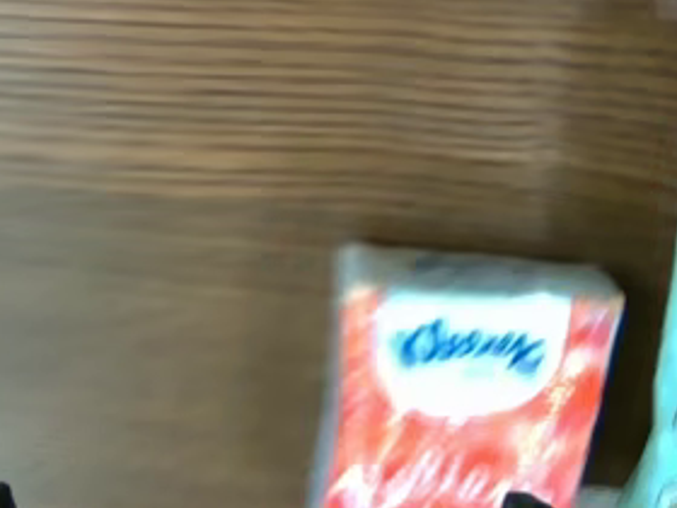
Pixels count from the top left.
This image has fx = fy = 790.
Quick one: depth of the surface at (339, 180), in millimeters? No need to be exact.
163 millimeters
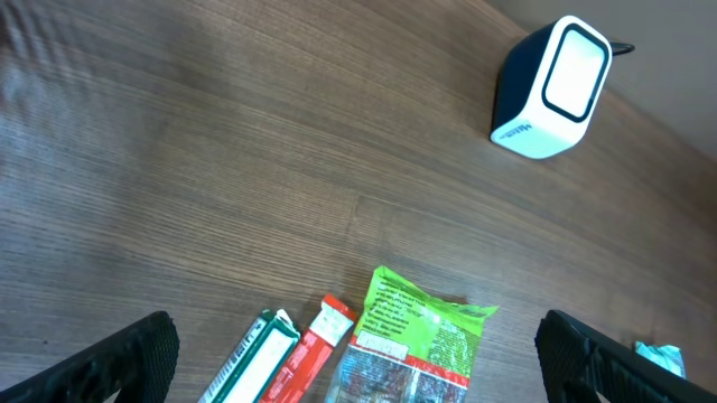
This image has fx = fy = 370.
Quick one: depth of the surface at (310, 363), in millimeters? No need to be exact.
280 millimeters
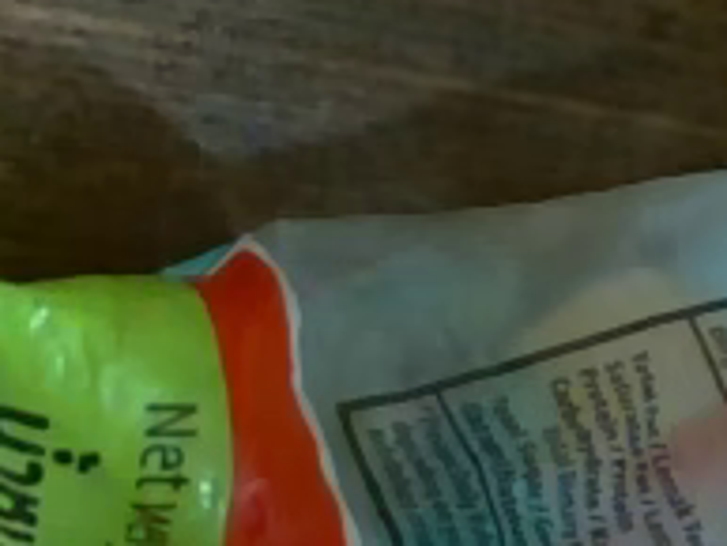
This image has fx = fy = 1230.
Quick one: depth of the surface at (510, 212), in millimeters? No need to be exact.
91 millimeters
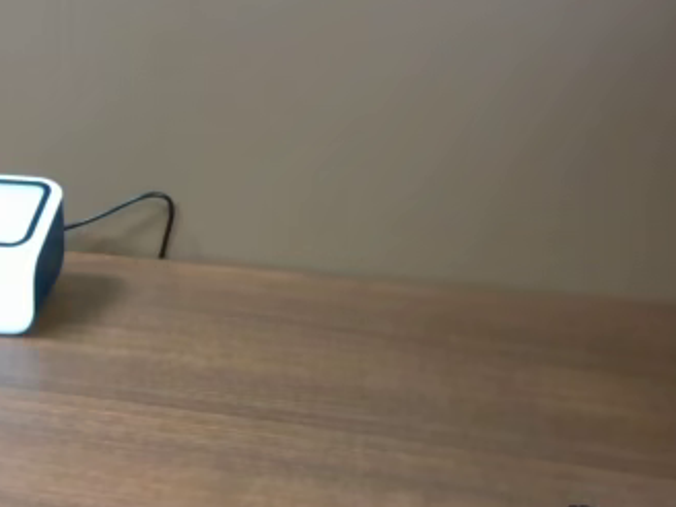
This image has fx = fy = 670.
Quick one: depth of the surface at (260, 429), in millimeters? No need to be exact.
403 millimeters
